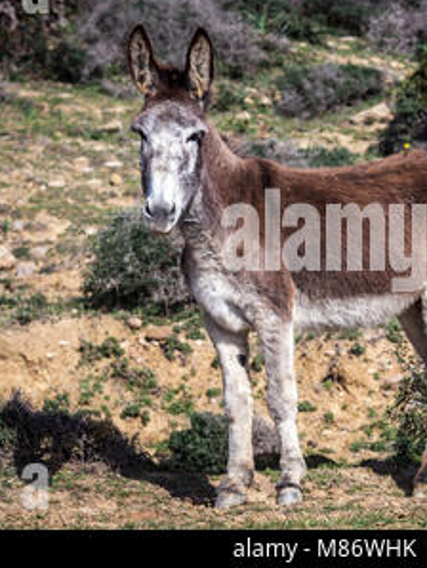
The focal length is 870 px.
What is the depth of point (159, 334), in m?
9.109
